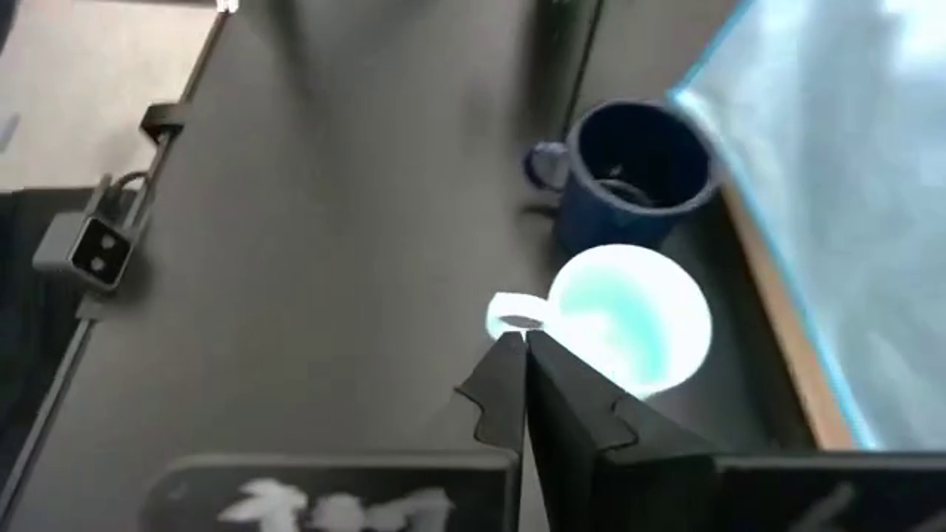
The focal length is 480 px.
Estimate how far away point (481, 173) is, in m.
0.417
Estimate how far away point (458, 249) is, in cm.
38.3
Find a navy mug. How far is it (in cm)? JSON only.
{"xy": [628, 175], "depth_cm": 39.2}
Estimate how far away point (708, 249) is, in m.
0.389
